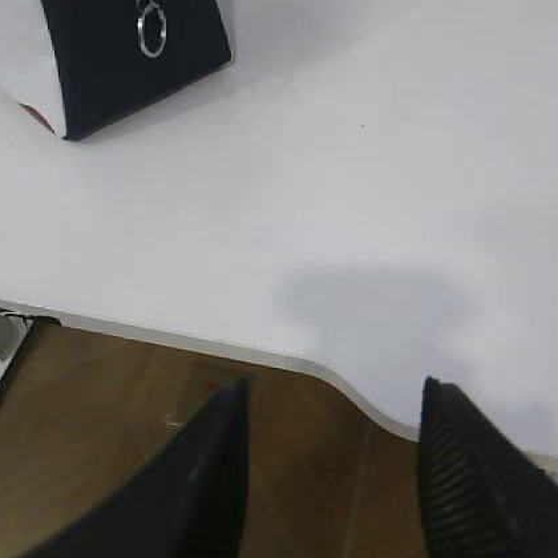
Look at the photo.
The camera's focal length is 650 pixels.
The range from the camera to the bag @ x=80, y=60 is 0.380m.
Lining up the fingers on the bag means moving them 0.140m left and 0.038m up.
